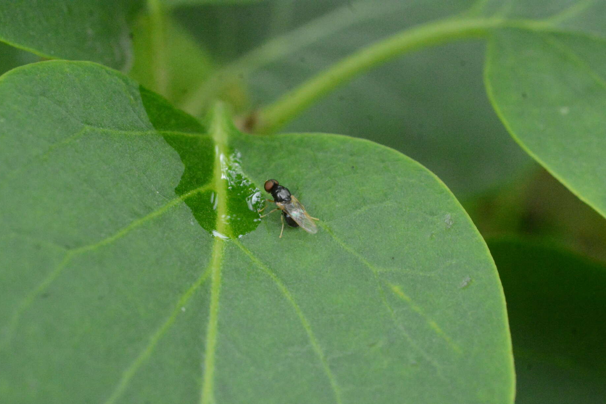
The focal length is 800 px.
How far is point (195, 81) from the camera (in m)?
0.091
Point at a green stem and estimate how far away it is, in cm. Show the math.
Pixel: (372, 59)
Endpoints: (259, 113), (544, 23)
Apparent size = √((544 − 259)² + (113 − 23)²) = 299 px
Real size ≈ 2.9 cm
Depth = focal length × real size ÷ apparent size = 800 × 2.9 ÷ 299 = 7.8 cm
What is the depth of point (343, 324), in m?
0.053
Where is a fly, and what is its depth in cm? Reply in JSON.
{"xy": [289, 208], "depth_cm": 5.9}
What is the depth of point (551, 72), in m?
0.071
